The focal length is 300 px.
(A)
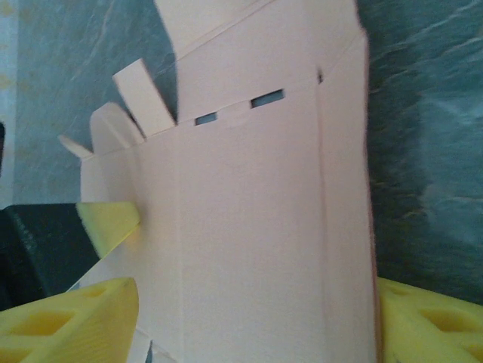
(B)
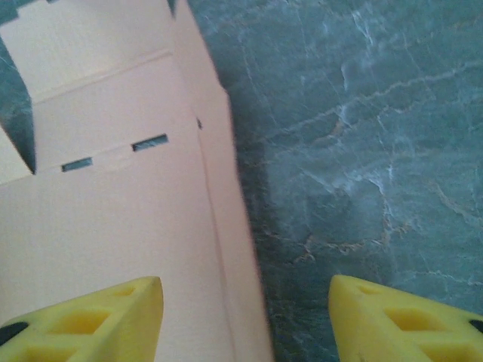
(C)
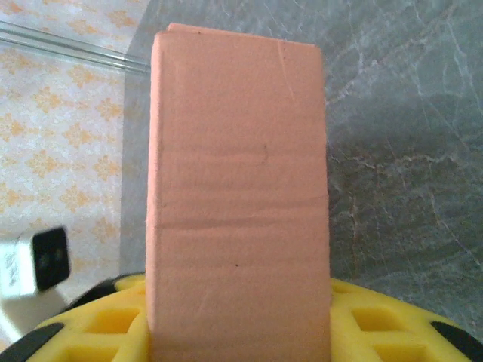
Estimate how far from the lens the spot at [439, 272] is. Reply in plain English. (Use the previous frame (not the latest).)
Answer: About 11.1 cm from the camera.
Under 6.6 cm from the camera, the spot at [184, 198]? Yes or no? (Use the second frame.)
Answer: No
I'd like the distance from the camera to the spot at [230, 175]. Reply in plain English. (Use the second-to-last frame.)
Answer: About 13.6 cm.
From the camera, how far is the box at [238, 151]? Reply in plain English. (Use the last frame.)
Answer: I'd estimate 6.7 cm.
